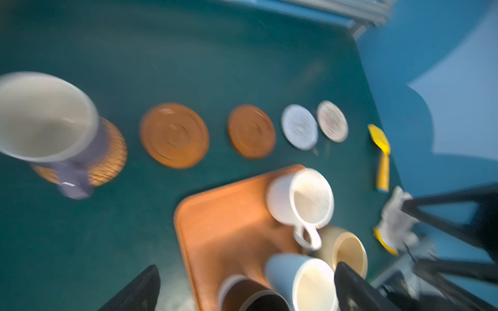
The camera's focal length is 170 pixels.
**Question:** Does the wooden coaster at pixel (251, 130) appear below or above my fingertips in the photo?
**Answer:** above

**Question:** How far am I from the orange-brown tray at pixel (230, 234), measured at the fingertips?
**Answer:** 9.1 inches

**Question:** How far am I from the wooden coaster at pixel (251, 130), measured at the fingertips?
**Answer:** 11.9 inches

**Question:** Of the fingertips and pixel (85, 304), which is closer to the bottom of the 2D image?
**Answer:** pixel (85, 304)

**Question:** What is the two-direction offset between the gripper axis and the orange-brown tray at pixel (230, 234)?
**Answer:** 0.9 inches to the left, then 6.0 inches down

